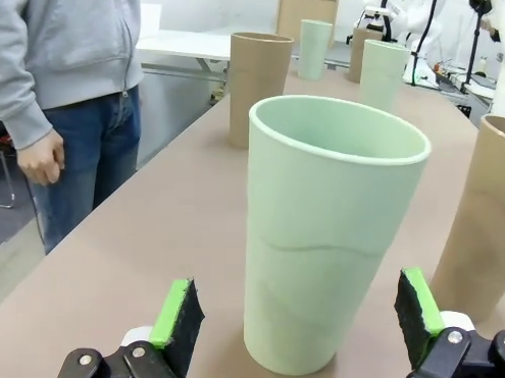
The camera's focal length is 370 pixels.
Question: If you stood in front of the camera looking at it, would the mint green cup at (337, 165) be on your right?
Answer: no

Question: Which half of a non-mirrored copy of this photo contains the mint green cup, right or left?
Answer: right

